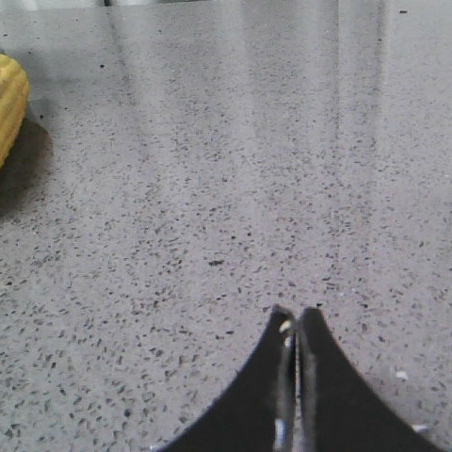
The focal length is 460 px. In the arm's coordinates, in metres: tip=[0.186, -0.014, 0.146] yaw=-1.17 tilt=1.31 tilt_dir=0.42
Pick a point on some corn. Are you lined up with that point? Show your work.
Corn: pixel (9, 84)
Where the gripper would land, going straight down: (305, 422)
Error right in the image ≈ -0.169 m
Error up in the image ≈ 0.201 m
Image right, in the arm's axes = (cos(yaw), sin(yaw)) = (cos(-1.17), sin(-1.17)) = (0.390, -0.921)
Image up, in the arm's axes = (-sin(yaw), cos(yaw)) = (0.921, 0.390)
Move = error right × image right + error up × image up = -0.169 × (0.390, -0.921) + 0.201 × (0.921, 0.390) = (0.119, 0.234) m
New position = tip + move = (0.186, -0.014) + (0.119, 0.234) = (0.305, 0.220) m
Distance to move = √(0.119² + 0.234²) = 0.263 m
Lined up (within 0.02 m)? 0.263 ≥ 0.02, so no
